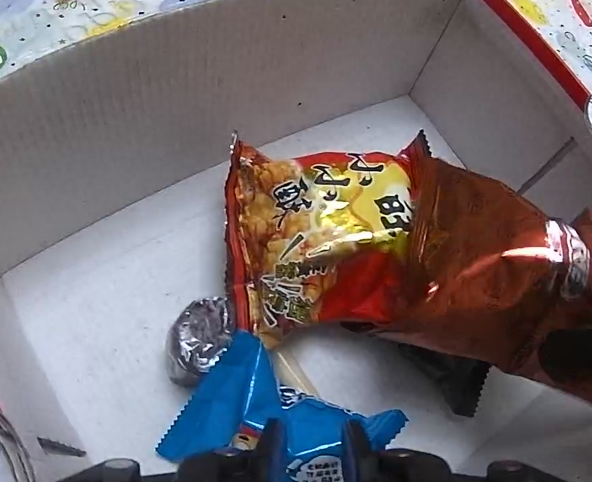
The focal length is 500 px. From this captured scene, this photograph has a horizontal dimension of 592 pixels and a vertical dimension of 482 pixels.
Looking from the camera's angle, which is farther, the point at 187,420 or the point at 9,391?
the point at 187,420

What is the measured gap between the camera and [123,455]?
199 millimetres

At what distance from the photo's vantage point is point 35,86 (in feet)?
0.514

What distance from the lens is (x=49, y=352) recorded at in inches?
8.35

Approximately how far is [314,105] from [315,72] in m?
0.029

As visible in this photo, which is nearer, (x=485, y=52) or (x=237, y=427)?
(x=237, y=427)

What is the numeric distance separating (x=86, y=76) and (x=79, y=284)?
0.105 m

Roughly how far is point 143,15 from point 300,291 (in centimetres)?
24.3

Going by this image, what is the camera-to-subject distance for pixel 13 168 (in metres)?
0.177

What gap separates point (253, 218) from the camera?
0.693 ft

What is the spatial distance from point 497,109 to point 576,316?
150 mm

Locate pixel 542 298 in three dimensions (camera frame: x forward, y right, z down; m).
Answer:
(0.161, 0.087, 0.018)

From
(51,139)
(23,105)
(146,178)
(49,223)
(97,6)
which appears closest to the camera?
(23,105)

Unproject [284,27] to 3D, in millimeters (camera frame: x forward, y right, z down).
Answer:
(212, -6, -97)

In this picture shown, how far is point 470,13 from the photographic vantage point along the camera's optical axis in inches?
9.91

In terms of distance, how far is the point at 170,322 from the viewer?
0.756 ft

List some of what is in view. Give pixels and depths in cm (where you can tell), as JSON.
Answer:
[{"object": "red-and-yellow snack bag", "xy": [314, 231], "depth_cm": 19.9}, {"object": "blue packet", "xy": [277, 413]}, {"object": "dark packet", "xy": [446, 388], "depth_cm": 22.7}, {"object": "crumpled silver wrapper", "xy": [198, 338], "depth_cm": 19.9}, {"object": "white box", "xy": [167, 77], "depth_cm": 19.7}]

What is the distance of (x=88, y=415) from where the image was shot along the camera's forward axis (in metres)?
0.203
